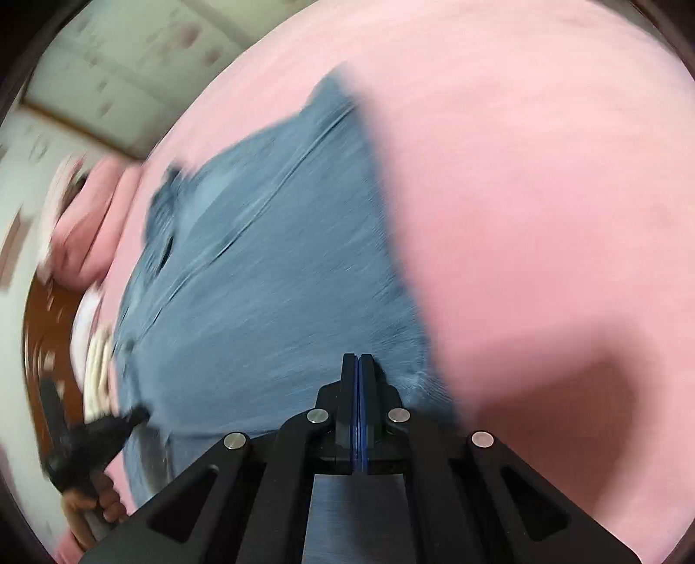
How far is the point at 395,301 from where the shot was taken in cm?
12.8

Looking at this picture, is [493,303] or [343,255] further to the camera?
[343,255]

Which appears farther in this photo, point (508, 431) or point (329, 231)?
point (329, 231)

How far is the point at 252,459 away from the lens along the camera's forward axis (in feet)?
0.20

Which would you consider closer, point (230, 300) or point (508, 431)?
point (508, 431)

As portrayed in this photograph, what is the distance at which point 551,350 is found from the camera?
8.4 cm

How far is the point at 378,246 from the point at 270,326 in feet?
0.28

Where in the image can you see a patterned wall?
(143, 65)

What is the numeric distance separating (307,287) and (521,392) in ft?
0.42

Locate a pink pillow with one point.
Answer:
(91,226)

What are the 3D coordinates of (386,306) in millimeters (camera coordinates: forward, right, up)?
(131, 19, -8)

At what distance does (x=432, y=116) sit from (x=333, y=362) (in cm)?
16.7

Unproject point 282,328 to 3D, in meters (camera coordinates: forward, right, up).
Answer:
(0.161, -0.041, -0.024)

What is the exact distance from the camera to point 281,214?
18.1 centimetres

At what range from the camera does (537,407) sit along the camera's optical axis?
0.08 meters

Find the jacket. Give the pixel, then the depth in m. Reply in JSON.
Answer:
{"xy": [269, 282], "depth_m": 0.174}

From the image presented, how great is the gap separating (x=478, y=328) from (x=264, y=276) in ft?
0.45

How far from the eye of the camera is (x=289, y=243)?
0.17 meters

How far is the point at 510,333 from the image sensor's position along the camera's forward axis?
0.317 feet

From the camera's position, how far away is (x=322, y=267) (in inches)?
6.16
